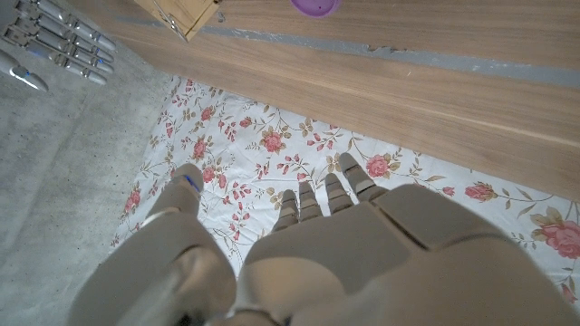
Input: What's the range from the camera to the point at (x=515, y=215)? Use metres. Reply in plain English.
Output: The estimated depth of the point at (x=515, y=215) from the camera is 0.370 m.
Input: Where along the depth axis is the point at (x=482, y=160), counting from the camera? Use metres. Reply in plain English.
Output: The depth at the point at (x=482, y=160) is 0.361 m.
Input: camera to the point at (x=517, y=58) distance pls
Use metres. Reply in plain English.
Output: Looking through the camera, the point at (x=517, y=58) is about 0.181 m away.
